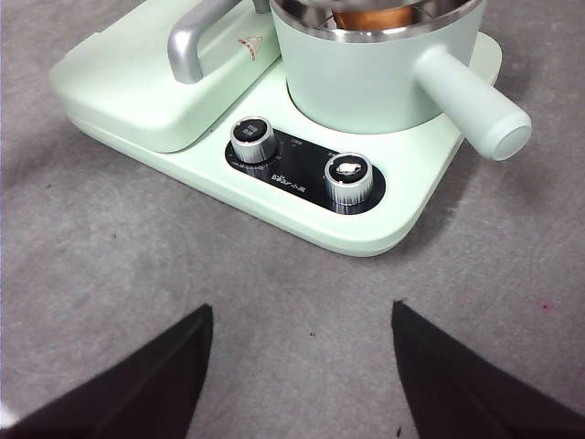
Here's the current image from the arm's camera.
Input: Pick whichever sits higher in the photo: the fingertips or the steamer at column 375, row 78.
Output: the steamer at column 375, row 78
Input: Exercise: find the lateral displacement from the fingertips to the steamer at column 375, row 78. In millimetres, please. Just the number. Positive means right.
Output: 50
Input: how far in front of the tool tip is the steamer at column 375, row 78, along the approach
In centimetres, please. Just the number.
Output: 19.0
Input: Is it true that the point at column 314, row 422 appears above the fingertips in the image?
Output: no
